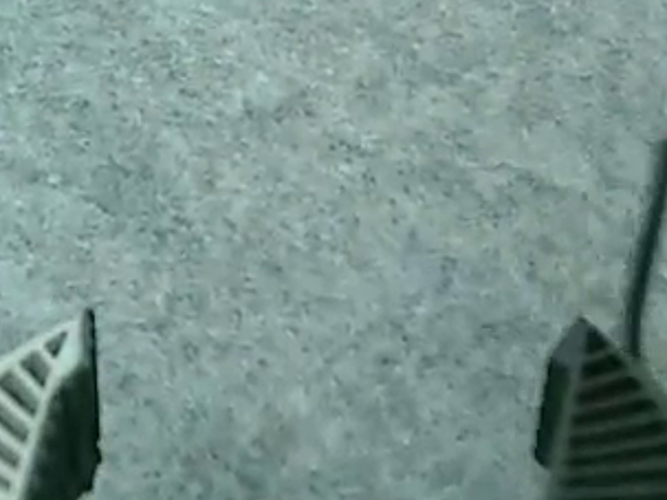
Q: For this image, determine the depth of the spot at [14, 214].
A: I'd say 16.6 centimeters.
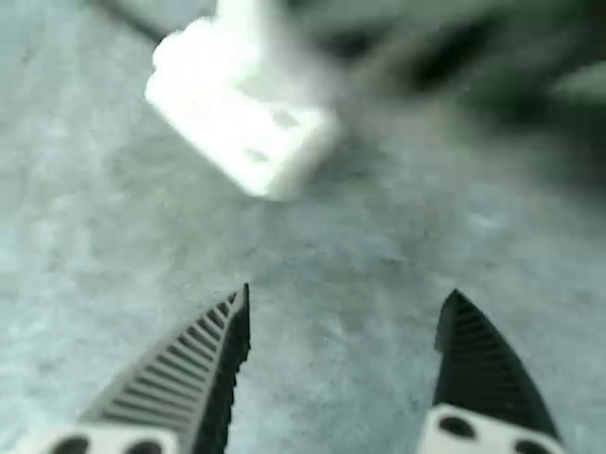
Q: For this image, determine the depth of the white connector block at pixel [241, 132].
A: I'd say 10.9 centimeters.
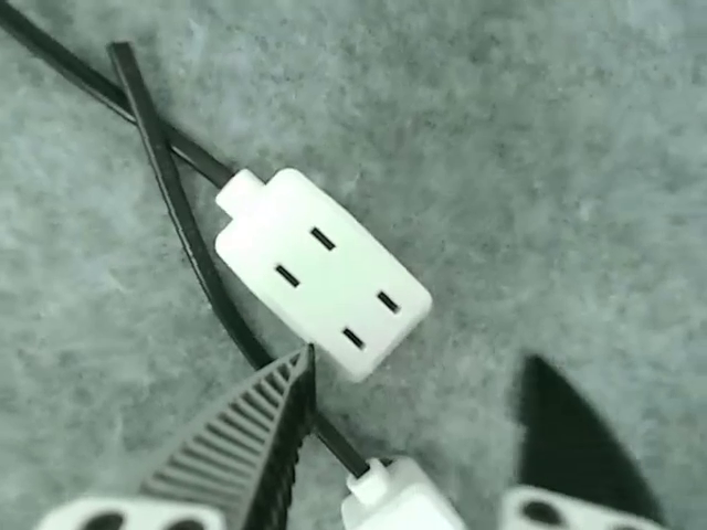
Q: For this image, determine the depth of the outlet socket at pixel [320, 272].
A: I'd say 11.4 centimeters.
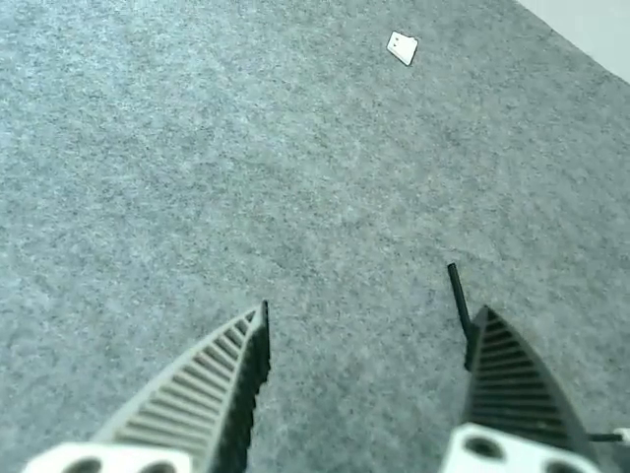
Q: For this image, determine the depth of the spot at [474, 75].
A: I'd say 25.1 centimeters.
